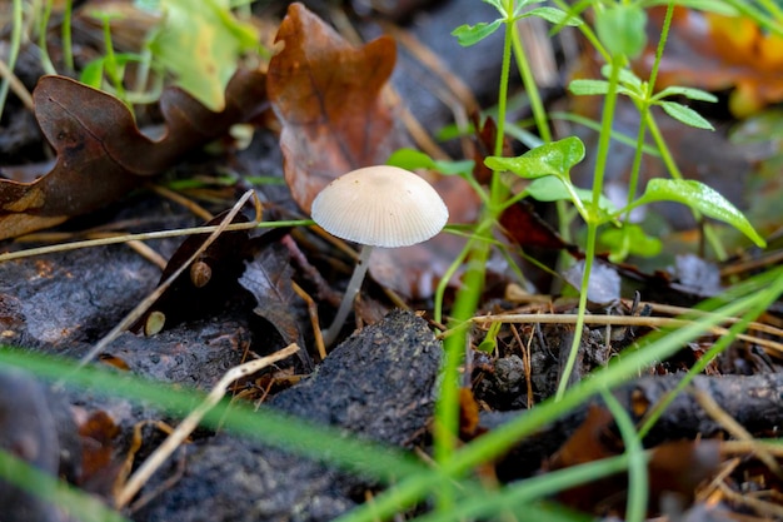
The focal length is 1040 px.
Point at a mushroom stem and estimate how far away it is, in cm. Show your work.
Location: (349, 296)
Edge pixels: (328, 346), (370, 245)
Span in pixels = sqrt((370 - 328)^2 + (346 - 245)^2) = 109 px
Actual span: about 2.0 cm
Depth = focal length * actual span / span in pixels = 1040 * 2.0 / 109 = 19.1 cm
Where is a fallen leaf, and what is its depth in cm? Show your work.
Location: (274, 291)
Edge pixels: (263, 249), (289, 343)
Span in pixels = sqrt((289 - 263)^2 + (343 - 249)^2) = 98 px
Actual span: about 1.8 cm
Depth = focal length * actual span / span in pixels = 1040 * 1.8 / 98 = 19.1 cm
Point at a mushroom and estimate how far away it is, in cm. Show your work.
Location: (377, 218)
Edge pixels: (324, 342), (412, 173)
Span in pixels = sqrt((412 - 324)^2 + (342 - 173)^2) = 191 px
Actual span: about 3.2 cm
Depth = focal length * actual span / span in pixels = 1040 * 3.2 / 191 = 17.4 cm
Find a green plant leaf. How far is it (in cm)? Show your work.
Location: (699, 203)
Edge pixels: (649, 182), (766, 242)
Span in pixels = sqrt((766 - 649)^2 + (242 - 182)^2) = 131 px
Actual span: about 2.1 cm
Depth = focal length * actual span / span in pixels = 1040 * 2.1 / 131 = 16.7 cm
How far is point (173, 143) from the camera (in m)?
0.209
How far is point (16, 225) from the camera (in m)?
0.191
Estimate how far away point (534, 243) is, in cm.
21.1
